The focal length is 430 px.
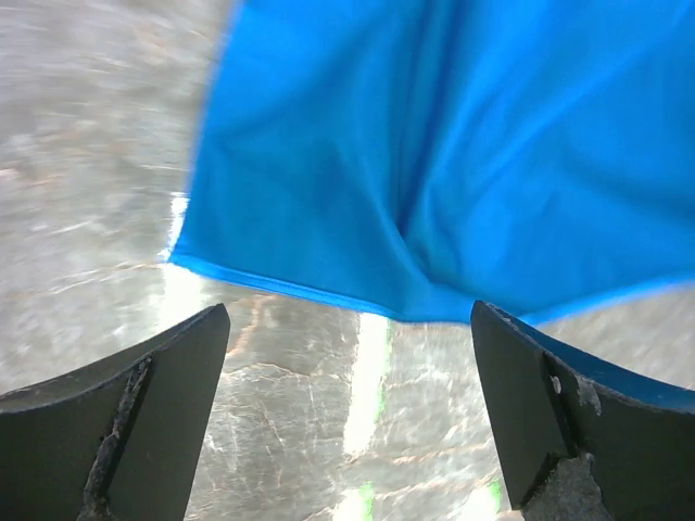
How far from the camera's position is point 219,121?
0.241 meters

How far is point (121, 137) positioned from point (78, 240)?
0.062 meters

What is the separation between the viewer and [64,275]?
23.4cm

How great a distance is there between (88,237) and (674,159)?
0.405m

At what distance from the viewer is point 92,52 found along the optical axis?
223mm

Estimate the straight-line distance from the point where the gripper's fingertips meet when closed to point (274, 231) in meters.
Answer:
0.123

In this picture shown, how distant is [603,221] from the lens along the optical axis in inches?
12.27

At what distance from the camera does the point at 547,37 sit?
0.924ft

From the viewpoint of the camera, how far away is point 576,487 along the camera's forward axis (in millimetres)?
81

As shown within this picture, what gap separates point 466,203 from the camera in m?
0.284

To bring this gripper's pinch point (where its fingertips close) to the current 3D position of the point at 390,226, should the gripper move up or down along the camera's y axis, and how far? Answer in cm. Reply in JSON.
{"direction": "up", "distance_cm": 4.2}

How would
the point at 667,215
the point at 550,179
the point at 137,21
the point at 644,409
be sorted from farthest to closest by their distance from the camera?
1. the point at 667,215
2. the point at 550,179
3. the point at 137,21
4. the point at 644,409

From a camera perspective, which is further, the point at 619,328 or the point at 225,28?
the point at 619,328

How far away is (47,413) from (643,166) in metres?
0.374

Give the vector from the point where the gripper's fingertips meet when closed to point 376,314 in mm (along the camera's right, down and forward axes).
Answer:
(16, 15, 130)

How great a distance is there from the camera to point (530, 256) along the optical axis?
0.988ft

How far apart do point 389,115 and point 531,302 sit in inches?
6.51

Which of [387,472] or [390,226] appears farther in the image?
[387,472]

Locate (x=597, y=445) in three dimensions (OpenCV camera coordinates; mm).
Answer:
(43, 32, 73)

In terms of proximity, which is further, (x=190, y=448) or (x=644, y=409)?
(x=190, y=448)

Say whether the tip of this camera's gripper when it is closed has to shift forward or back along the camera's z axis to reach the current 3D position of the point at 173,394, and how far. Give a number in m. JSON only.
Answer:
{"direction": "back", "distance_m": 0.046}

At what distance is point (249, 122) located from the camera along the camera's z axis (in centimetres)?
24.5

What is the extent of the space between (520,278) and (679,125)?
0.559 feet

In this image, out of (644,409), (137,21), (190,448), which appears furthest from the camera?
(137,21)

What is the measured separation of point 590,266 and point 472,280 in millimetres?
96

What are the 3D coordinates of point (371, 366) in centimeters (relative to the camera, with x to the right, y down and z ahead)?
(1.2, 6.9, 28.4)

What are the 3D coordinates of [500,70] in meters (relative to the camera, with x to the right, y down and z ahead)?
(0.096, -0.126, 0.277)
